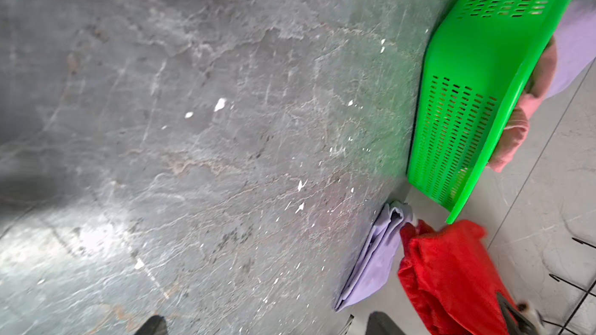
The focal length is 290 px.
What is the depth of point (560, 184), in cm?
54.7
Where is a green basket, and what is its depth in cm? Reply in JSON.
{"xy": [492, 37], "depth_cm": 27.1}
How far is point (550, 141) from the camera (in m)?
0.556
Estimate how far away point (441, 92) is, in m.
0.333
